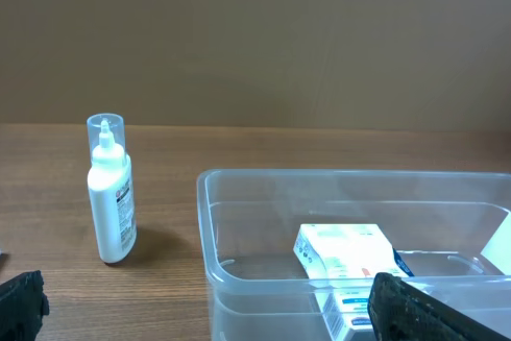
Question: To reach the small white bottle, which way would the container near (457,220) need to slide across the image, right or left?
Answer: left

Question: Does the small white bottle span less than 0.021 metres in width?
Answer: nope

